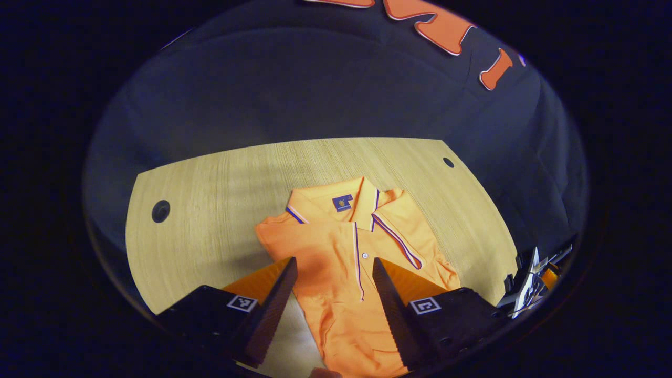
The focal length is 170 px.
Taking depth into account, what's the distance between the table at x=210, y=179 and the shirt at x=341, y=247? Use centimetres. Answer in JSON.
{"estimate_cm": 32.5}
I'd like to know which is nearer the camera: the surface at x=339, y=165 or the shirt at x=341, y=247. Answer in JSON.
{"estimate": "shirt at x=341, y=247"}
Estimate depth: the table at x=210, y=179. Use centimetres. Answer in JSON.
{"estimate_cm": 30.1}
